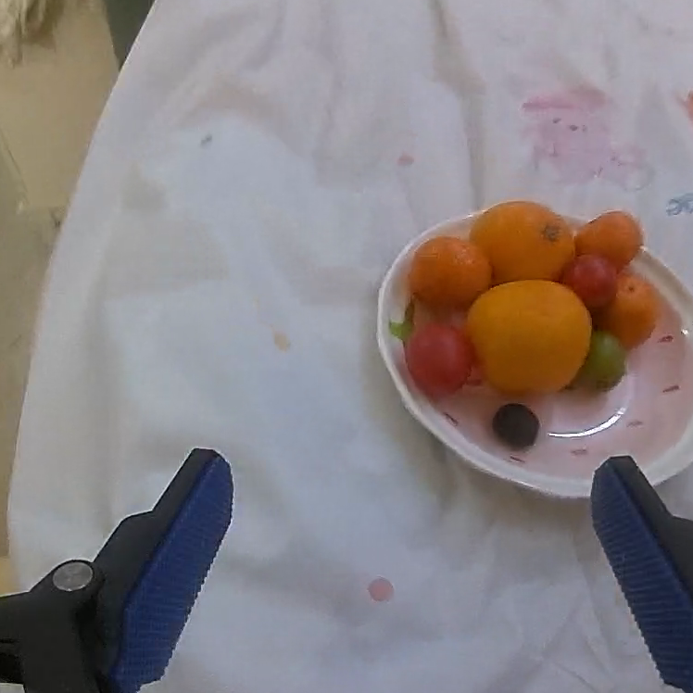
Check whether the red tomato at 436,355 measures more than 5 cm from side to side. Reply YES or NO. NO
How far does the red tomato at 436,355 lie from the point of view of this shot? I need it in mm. 264 mm
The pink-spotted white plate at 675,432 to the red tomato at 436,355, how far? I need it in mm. 133 mm
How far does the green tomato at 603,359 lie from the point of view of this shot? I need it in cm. 28.9 cm
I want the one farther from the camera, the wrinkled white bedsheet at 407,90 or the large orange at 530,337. the wrinkled white bedsheet
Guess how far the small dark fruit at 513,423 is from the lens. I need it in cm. 27.1 cm
